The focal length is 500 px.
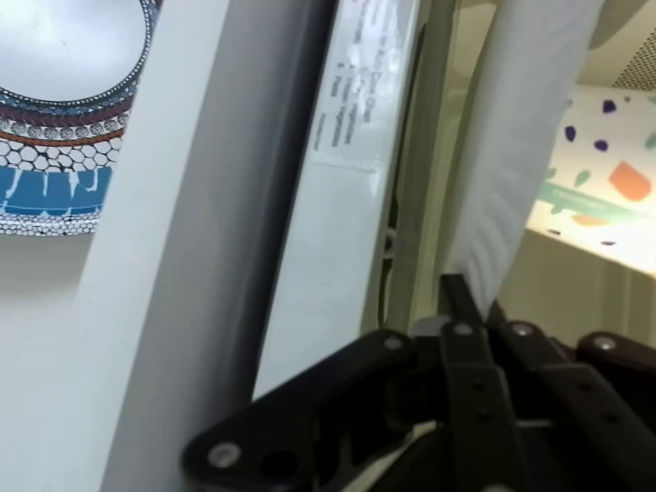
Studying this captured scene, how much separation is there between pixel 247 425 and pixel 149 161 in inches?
2.90

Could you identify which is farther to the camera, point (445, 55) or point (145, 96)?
point (445, 55)

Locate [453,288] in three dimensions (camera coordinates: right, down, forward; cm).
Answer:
(3.8, 1.3, 15.0)

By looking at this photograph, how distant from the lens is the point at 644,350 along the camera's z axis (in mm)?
111

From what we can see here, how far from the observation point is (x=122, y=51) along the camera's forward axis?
529 millimetres

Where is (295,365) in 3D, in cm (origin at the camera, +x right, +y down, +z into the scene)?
(-1.0, 3.8, 15.9)

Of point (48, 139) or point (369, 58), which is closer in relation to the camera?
point (369, 58)

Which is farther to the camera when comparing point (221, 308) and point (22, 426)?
point (22, 426)

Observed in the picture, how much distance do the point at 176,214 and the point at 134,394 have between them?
0.147 ft

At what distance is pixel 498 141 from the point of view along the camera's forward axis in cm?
14.3

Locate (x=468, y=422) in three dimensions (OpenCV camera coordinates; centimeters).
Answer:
(2.4, 3.0, 8.4)

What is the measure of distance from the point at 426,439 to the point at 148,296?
0.241ft

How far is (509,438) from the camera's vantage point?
0.259 ft

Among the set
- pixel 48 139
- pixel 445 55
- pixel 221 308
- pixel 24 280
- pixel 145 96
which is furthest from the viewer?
pixel 24 280

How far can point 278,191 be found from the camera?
0.681 feet

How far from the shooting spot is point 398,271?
0.728 ft

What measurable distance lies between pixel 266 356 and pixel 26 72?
47.2 cm

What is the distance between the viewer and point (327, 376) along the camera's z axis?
0.348ft

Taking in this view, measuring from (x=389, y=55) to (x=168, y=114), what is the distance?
8.5cm

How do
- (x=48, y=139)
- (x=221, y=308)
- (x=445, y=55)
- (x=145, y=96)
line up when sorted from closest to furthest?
(x=145, y=96) → (x=221, y=308) → (x=445, y=55) → (x=48, y=139)

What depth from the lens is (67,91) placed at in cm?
50.7

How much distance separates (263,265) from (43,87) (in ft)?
1.373

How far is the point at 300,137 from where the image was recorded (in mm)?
223
